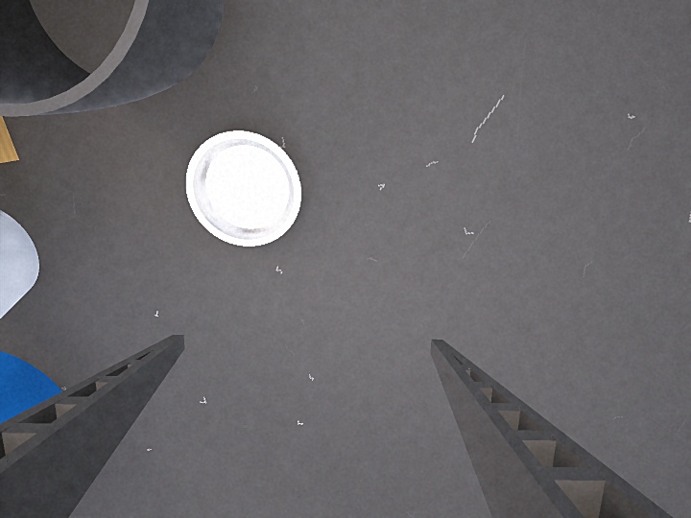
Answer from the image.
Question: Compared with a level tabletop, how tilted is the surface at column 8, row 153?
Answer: 90°

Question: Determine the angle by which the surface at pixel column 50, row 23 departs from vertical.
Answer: 90°

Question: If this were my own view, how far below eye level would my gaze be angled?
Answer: 69°

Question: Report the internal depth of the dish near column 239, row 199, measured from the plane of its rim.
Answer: 6 mm

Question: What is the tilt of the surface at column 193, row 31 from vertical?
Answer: 5°

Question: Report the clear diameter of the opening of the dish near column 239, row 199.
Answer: 44 mm

